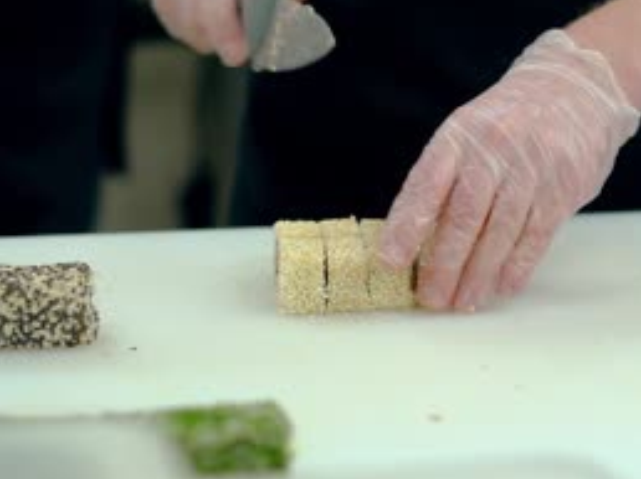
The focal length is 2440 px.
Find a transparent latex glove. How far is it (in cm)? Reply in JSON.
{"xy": [508, 174], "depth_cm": 119.1}
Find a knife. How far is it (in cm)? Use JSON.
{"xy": [281, 28], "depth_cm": 123.1}
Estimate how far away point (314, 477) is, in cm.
106.0
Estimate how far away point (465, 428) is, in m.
1.100
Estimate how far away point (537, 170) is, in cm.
119.6
